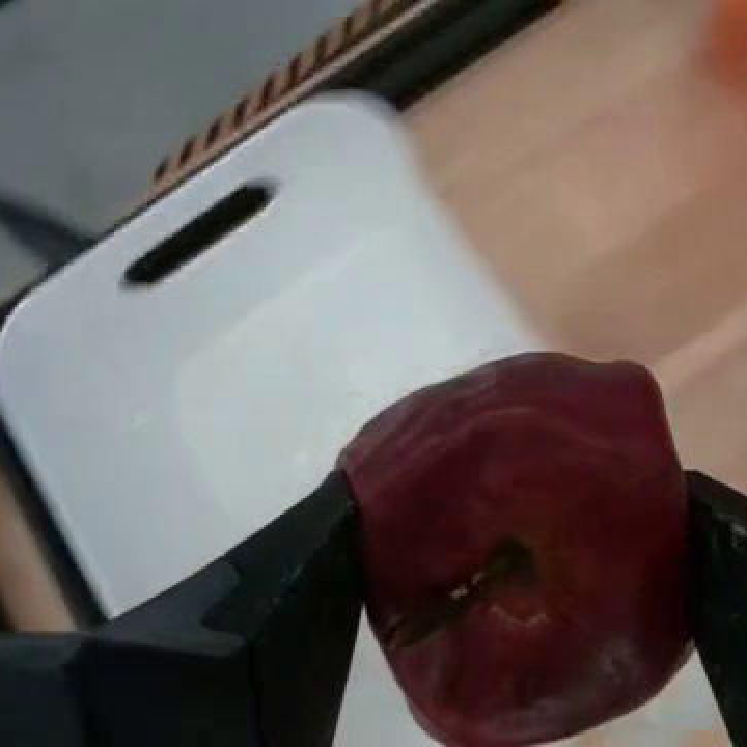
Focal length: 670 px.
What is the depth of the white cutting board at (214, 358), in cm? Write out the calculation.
Actual span ≈ 19.9 cm
Edge pixels: (34, 476), (441, 211)
Span in pixels = sqrt((441 - 34)^2 + (476 - 211)^2) = 486 px
Distance = focal length * actual span / span in pixels = 670 * 19.9 / 486 = 27.4 cm
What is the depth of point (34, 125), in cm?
109.8
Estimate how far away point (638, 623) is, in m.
0.096
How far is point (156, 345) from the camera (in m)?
0.274
